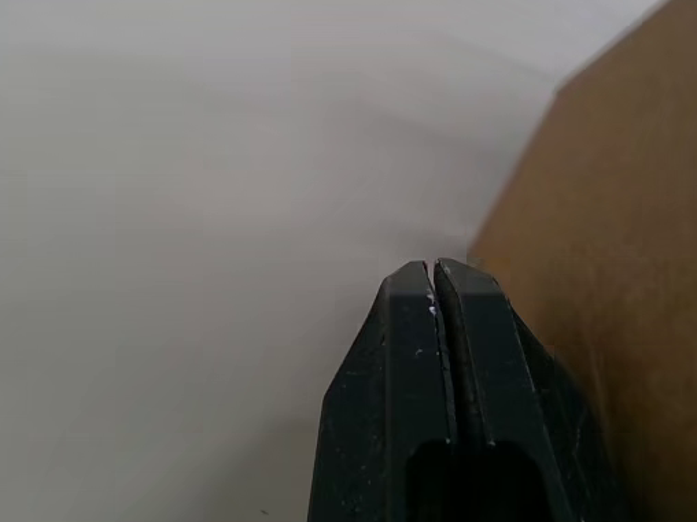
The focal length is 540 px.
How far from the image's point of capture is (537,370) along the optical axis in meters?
0.07

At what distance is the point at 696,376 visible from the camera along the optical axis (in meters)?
0.06

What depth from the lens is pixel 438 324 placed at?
7.1 centimetres

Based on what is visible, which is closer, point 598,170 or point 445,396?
point 445,396

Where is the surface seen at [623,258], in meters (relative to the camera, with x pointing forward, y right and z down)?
(0.077, 0.041, 0.000)

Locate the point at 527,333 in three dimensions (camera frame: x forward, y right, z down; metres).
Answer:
(0.069, 0.023, 0.009)

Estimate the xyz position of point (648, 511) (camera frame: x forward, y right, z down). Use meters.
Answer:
(0.059, 0.034, 0.028)

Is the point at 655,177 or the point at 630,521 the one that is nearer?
the point at 630,521

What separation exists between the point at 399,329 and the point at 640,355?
3.1 cm

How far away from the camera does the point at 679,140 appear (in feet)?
0.25

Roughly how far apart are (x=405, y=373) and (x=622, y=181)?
0.165 ft

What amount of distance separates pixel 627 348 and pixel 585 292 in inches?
0.58

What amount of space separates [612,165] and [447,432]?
0.190ft

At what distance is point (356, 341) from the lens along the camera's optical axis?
0.238 feet

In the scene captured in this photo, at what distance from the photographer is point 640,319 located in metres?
0.07

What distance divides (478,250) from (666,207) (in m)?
0.06

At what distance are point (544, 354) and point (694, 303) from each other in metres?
0.02

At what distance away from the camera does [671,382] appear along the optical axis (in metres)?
0.06

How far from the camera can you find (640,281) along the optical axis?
0.236 ft

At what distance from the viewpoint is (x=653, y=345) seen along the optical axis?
0.216 feet

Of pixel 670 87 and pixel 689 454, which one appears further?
pixel 670 87
